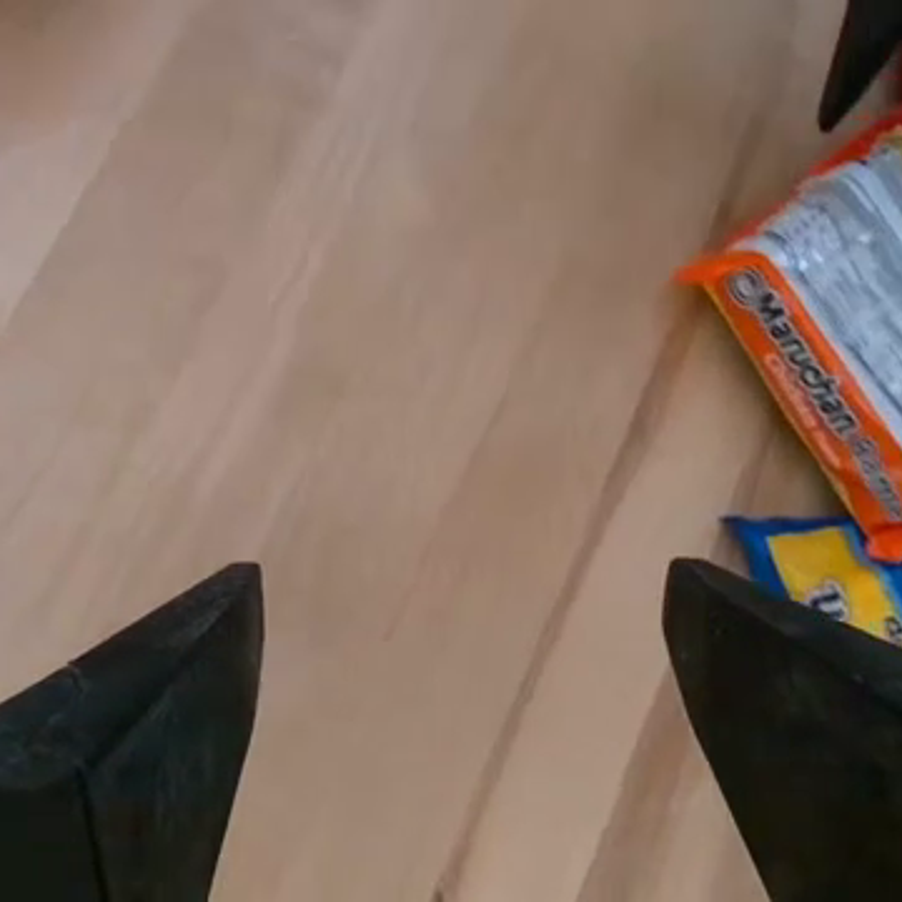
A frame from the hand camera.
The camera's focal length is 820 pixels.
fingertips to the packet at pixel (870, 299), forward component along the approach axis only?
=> 0.173 m
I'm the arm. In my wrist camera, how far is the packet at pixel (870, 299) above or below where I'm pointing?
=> up by 0.014 m
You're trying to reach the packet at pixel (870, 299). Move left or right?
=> right
